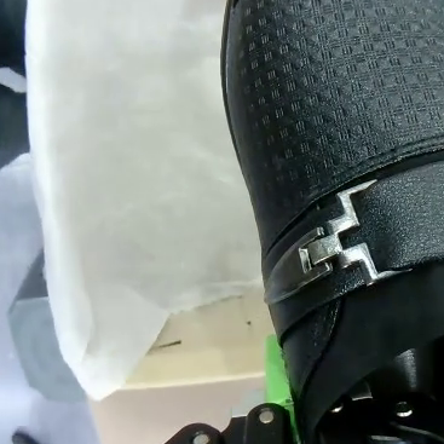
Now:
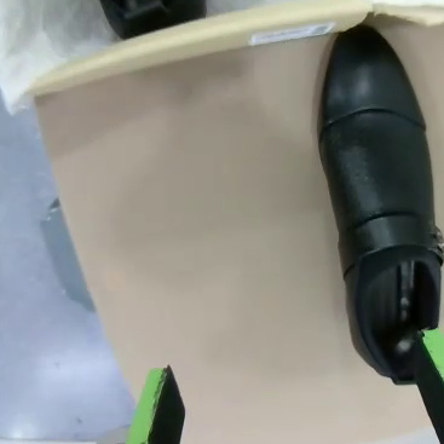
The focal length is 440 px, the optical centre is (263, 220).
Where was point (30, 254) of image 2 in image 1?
out of view
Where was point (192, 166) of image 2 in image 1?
hidden
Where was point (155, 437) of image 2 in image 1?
on the gripper
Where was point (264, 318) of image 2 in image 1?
out of view
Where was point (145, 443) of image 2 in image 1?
on the gripper
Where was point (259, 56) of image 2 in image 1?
hidden
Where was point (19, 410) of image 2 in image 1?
out of view
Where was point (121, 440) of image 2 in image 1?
on the gripper
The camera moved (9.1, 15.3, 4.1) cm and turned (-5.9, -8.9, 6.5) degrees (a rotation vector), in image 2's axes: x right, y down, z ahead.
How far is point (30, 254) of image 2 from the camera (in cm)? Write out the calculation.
Match in image 1: out of view, so can't triangulate
Depth ≈ 135.6 cm
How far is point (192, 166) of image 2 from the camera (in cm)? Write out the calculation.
Match in image 1: hidden, so can't triangulate
Depth ≈ 35.5 cm
